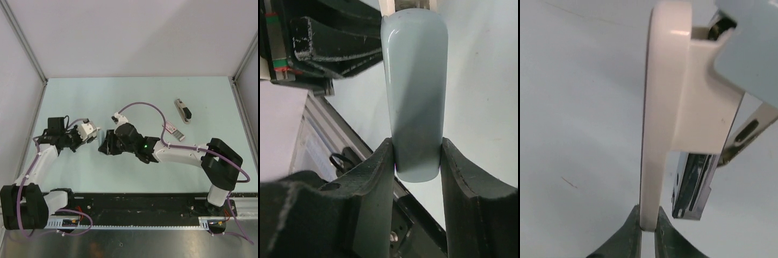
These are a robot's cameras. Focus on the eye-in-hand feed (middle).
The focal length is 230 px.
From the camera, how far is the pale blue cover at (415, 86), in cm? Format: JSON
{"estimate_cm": 11.2}
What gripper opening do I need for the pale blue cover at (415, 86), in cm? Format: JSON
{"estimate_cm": 2.9}
